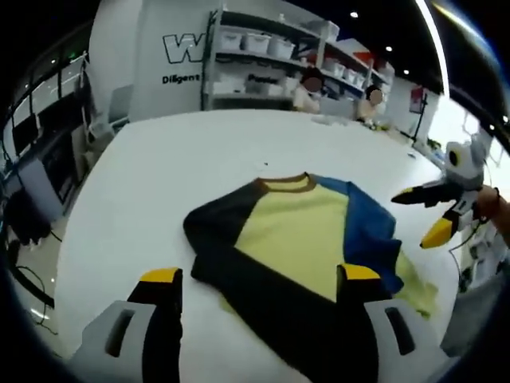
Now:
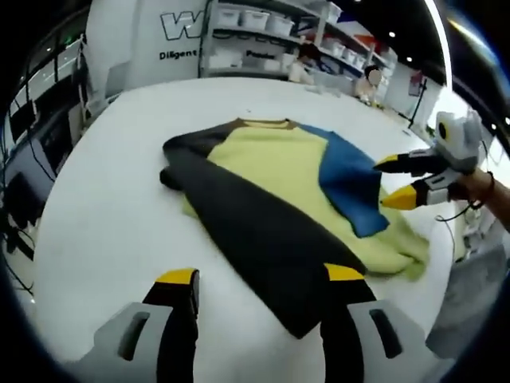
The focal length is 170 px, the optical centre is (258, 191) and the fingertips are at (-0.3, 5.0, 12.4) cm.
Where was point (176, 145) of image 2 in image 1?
[199, 223]
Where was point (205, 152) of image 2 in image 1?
[232, 236]
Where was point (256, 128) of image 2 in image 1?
[279, 193]
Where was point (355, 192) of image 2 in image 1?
[376, 262]
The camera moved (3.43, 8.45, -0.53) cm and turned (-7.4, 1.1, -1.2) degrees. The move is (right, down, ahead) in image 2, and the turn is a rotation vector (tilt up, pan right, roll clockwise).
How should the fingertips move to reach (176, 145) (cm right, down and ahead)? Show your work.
In image 1: (199, 223)
Lens distortion: too large to triangulate
Depth by eye ≈ 22.5 cm
Right of the camera ≈ -12.3 cm
Down from the camera ≈ -6.8 cm
Offset = (right, down, depth) − fingertips = (-12.3, -6.8, 22.5) − (-0.3, 5.0, 12.4) = (-12.0, -11.8, 10.1) cm
Between the fingers? no
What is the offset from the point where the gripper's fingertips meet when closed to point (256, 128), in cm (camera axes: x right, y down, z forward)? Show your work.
In image 1: (279, 193)
Lens distortion: too large to triangulate
Depth by eye ≈ 30.6 cm
Right of the camera ≈ -0.3 cm
Down from the camera ≈ -11.9 cm
Offset = (right, down, depth) − fingertips = (-0.3, -11.9, 30.6) − (-0.3, 5.0, 12.4) = (0.0, -16.9, 18.2) cm
Between the fingers? no
